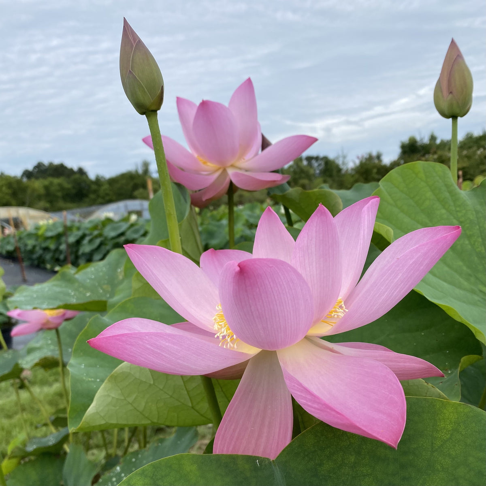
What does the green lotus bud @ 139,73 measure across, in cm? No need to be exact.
Roughly 3 centimeters.

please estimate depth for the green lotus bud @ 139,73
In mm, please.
Roughly 541 millimeters.

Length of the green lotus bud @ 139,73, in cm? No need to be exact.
Roughly 8 centimeters.

